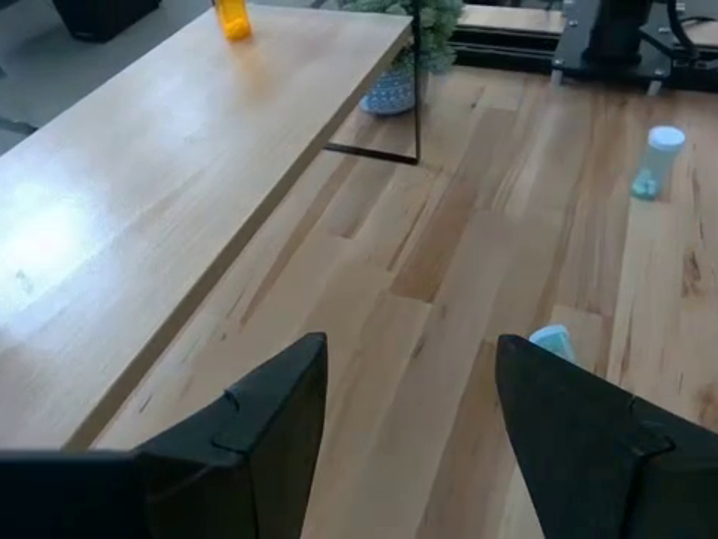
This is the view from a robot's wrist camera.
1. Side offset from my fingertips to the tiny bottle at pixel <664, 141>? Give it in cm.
Looks like 22.6 cm right.
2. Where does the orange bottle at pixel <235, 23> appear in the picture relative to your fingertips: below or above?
In the picture, the orange bottle at pixel <235, 23> is above the fingertips.
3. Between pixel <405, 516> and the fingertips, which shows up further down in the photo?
Pixel <405, 516> is further down in the photo.
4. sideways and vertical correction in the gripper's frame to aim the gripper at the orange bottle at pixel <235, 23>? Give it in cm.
Shift 12.7 cm left and 11.3 cm up.
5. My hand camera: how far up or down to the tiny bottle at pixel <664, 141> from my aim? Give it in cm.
Moving 2.2 cm up aligns it.
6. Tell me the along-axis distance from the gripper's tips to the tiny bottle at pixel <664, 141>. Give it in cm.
Looks like 31.4 cm.
